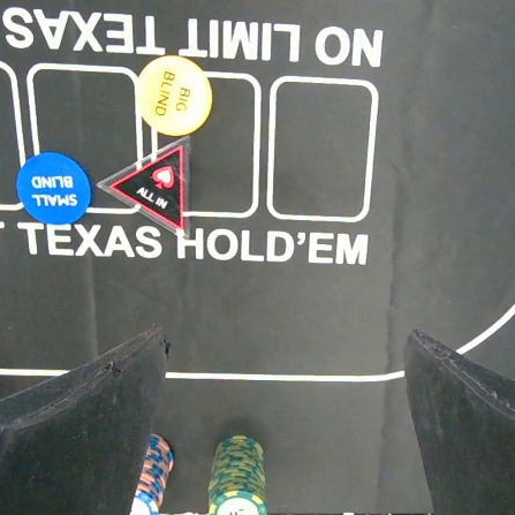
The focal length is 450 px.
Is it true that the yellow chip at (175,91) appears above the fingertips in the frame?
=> yes
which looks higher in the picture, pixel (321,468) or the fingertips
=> the fingertips
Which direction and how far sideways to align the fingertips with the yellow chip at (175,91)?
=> 0.072 m to the left
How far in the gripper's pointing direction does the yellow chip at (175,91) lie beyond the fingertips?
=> 0.203 m
